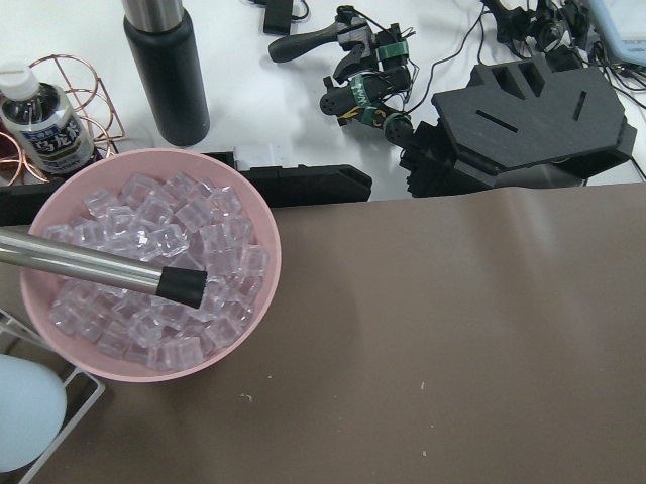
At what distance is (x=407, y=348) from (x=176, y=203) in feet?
0.864

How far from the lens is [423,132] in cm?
56.7

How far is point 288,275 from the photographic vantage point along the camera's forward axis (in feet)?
1.604

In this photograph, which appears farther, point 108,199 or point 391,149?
point 391,149

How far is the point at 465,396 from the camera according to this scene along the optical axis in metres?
0.462

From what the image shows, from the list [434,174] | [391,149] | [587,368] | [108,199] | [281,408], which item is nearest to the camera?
[108,199]

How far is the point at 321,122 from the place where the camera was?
68.1 centimetres

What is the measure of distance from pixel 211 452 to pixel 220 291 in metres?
0.154

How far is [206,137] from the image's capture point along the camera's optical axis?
0.643m

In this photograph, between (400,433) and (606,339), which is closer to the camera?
(400,433)

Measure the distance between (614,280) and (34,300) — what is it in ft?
1.845

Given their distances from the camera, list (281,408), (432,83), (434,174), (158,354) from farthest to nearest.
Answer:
(432,83)
(434,174)
(281,408)
(158,354)

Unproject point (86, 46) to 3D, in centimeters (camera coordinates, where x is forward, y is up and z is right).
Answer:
(64.6, 27.4, -32.7)

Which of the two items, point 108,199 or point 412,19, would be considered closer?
point 108,199

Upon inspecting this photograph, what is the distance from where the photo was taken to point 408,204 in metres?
0.530

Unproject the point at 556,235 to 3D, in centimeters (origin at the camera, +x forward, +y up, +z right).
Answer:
(53.2, 1.1, 26.4)

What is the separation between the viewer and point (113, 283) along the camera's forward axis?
0.317m

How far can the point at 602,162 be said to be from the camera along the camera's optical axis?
1.884 feet

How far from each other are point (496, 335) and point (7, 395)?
0.423 meters

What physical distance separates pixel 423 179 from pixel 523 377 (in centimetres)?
24.2

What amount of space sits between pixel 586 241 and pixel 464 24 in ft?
1.432

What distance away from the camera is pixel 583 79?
58.9 centimetres

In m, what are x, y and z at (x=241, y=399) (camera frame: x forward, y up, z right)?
(0.443, -0.146, -0.077)
